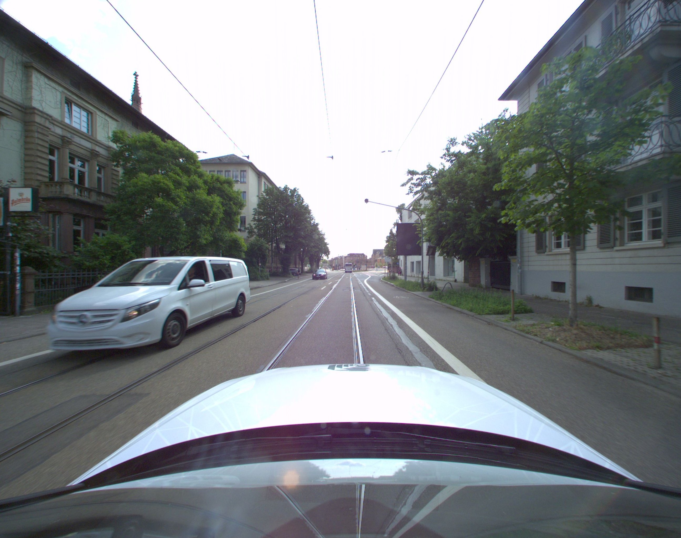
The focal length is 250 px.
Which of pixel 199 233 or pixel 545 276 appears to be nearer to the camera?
pixel 545 276

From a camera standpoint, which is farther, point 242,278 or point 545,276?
point 545,276

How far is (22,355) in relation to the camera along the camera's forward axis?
4776 millimetres

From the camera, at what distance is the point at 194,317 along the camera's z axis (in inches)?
226

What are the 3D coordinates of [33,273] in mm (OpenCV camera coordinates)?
(-10601, 200, 8658)

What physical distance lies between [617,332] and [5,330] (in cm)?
1511

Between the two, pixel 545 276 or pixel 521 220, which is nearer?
pixel 521 220

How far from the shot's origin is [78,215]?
14.2 m

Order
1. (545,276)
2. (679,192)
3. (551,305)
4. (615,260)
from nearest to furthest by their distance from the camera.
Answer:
(679,192)
(615,260)
(551,305)
(545,276)

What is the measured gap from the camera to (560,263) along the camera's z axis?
11.1 m

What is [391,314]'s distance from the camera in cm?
840

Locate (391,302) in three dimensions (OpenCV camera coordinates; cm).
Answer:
(214, 158, 1175)

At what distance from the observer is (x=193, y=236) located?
49.6 ft

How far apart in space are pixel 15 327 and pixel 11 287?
2232mm

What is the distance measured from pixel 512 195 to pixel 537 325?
11.0ft

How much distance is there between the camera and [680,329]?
231 inches

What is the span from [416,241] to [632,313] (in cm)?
1721

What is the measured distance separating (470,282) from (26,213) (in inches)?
904

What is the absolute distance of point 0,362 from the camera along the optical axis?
4.36m

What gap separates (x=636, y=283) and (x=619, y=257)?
986 millimetres

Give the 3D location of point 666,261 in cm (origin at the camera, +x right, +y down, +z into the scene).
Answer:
(928, -16, 736)

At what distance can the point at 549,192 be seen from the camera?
20.0 ft

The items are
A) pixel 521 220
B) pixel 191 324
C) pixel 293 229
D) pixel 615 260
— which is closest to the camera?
pixel 191 324
